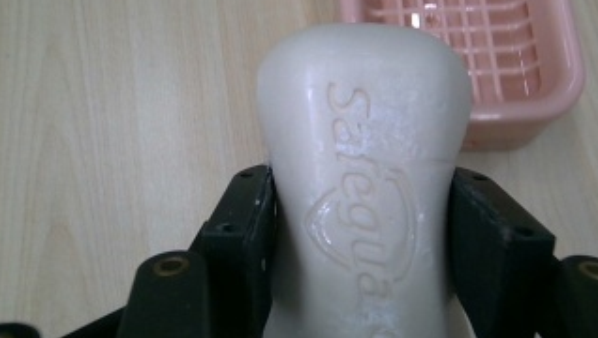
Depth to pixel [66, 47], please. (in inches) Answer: 7.7
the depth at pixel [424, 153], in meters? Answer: 0.075
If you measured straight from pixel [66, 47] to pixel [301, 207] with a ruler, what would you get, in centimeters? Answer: 17.4
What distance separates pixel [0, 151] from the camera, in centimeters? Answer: 18.5
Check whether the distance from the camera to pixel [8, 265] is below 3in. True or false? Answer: false
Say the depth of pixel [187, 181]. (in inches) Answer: 6.9
